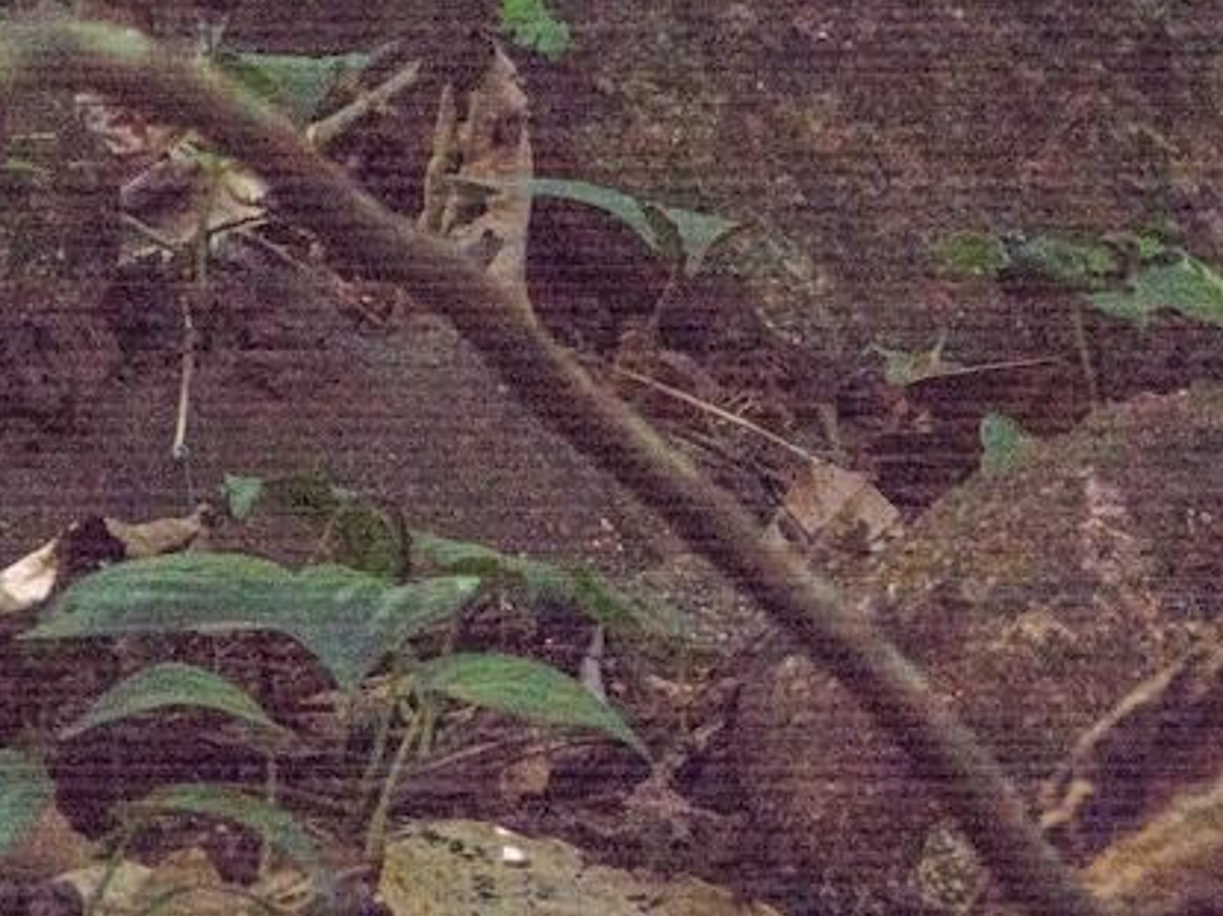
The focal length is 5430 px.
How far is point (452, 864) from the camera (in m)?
1.421
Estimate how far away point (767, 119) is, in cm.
171.9
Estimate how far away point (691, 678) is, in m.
1.528
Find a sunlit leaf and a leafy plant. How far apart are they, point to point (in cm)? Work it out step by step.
Sunlit leaf: pixel (257, 602), depth: about 132.5 cm
Leafy plant: pixel (337, 640), depth: about 132.9 cm
Difference across the image: about 2.1 cm
Depth difference = 132.9 - 132.5 = 0.4 cm
Distance = sqrt(difference across the image^2 + depth difference^2) = sqrt(2.1^2 + 0.4^2) = 2.1 cm
